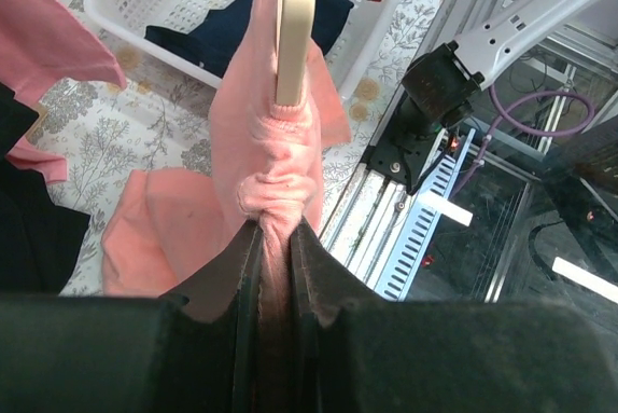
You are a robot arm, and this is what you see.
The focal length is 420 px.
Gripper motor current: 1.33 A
Question: How distant is the t-shirt at (270, 154) from the gripper fingertips? Round it.
Answer: 3 cm

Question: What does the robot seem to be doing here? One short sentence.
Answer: It seems to be handling pink fabric, probably folding or sorting clothes.

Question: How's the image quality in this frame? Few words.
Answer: Bright and mostly sharp, gripper blurry up close

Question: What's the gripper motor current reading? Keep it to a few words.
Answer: 1.33 A

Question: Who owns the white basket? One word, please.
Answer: Unknown

